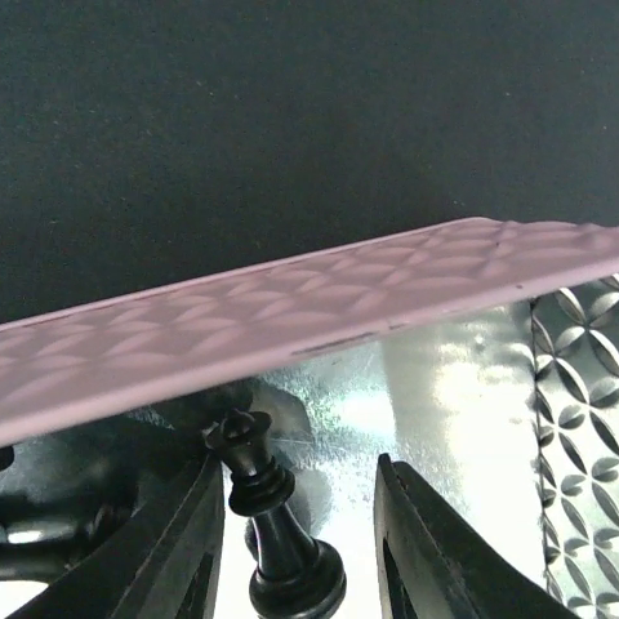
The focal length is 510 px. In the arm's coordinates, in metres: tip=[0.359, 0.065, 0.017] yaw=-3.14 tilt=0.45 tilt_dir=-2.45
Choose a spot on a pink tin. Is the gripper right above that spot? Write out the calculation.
Pink tin: pixel (270, 321)
Where the gripper would land: (284, 466)
Gap right in the image ~ -0.015 m
Gap up in the image ~ 0.038 m
Image right, in the arm's axes = (cos(yaw), sin(yaw)) = (cos(-3.14), sin(-3.14)) = (-1.000, -0.002)
Image up, in the arm's axes = (-sin(yaw), cos(yaw)) = (0.002, -1.000)
Move = gap right * image right + gap up * image up = -0.015 * (-1.000, -0.002) + 0.038 * (0.002, -1.000) = (0.015, -0.038) m
Target = tip + move = (0.359, 0.065) + (0.015, -0.038) = (0.374, 0.027) m
Distance to move = sqrt(0.015**2 + (-0.038)**2) = 0.041 m
Lined up (within 0.02 m)? 0.041 >= 0.02, so no
